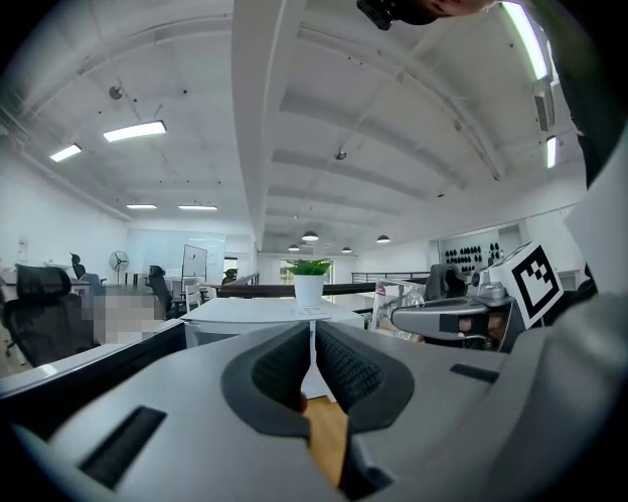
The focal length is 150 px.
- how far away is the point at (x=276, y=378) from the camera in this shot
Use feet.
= 0.2
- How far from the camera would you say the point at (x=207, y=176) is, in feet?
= 12.0
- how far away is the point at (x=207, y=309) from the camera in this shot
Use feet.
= 1.2
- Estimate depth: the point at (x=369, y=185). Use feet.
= 14.5
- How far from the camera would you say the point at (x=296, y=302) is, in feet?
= 1.8
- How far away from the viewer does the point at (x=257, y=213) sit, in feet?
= 9.9
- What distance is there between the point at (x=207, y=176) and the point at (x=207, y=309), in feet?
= 16.1
